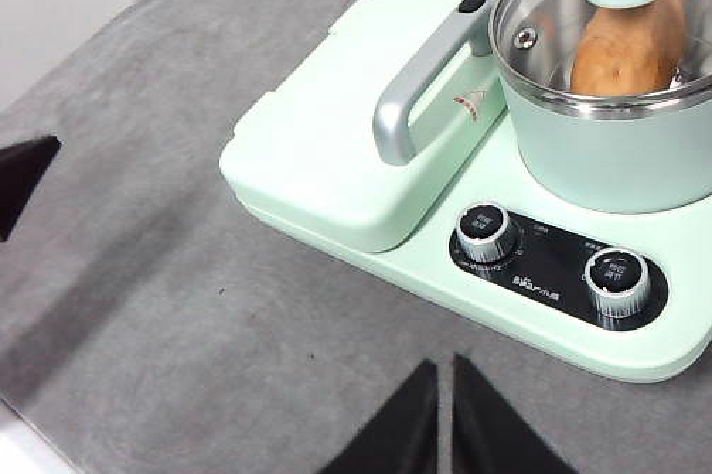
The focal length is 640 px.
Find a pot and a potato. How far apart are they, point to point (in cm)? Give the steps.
Pot: pixel (649, 152), depth ≈ 33.6 cm
Potato: pixel (630, 51), depth ≈ 35.2 cm
Difference across the image ≈ 5.7 cm
Depth difference = 35.2 − 33.6 = 1.6 cm
Straight-line distance = √(difference across the image² + depth difference²) = √(5.7² + 1.6²) = 5.9 cm
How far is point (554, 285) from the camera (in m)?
0.364
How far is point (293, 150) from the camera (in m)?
0.448
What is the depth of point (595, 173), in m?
0.360
